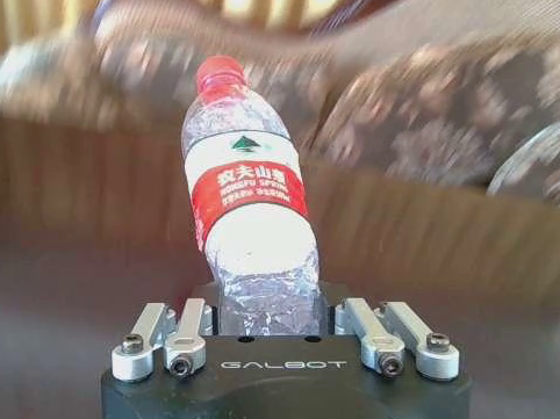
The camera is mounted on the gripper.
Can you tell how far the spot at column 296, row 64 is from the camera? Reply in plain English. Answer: It's about 1.39 meters away.
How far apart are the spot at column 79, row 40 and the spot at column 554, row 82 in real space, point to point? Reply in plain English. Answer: I get 1.41 meters.
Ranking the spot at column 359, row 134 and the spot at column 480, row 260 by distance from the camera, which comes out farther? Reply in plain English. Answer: It would be the spot at column 359, row 134.
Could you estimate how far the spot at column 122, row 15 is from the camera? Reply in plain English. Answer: Its depth is about 1.41 meters.
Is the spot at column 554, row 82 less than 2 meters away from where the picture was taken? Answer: Yes
